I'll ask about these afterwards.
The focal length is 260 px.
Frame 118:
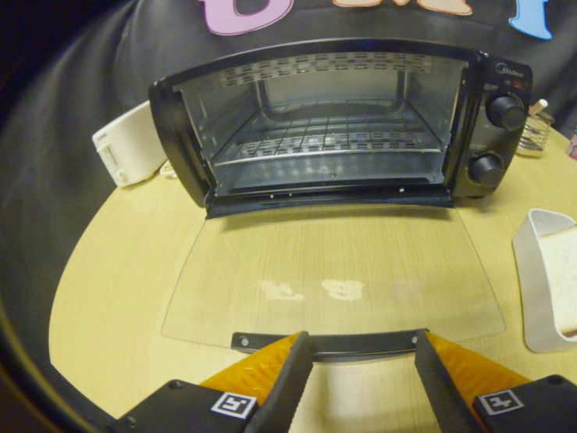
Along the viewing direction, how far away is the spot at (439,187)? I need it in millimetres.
221 mm.
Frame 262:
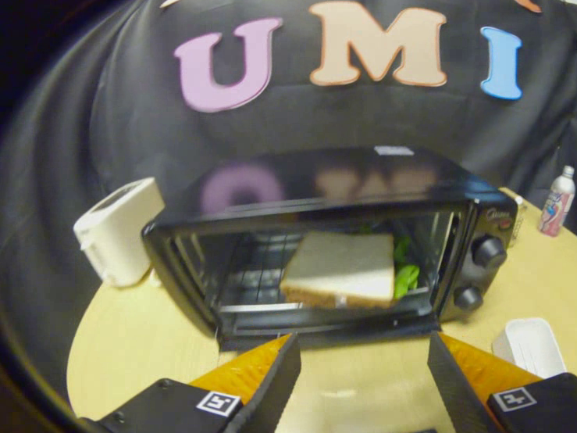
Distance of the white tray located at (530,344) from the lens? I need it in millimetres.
145 mm.
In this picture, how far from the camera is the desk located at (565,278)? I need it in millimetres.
226 mm.
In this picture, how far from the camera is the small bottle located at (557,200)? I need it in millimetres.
301 mm.
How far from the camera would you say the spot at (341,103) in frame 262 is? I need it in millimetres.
567 mm.
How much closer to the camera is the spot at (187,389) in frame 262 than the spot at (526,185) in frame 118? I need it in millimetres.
165 mm.
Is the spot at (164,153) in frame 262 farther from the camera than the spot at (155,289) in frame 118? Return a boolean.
True
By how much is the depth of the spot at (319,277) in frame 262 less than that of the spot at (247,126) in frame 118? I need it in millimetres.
126 mm.
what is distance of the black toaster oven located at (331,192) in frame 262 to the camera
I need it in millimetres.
202 mm.
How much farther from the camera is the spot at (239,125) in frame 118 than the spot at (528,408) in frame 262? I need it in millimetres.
303 mm.
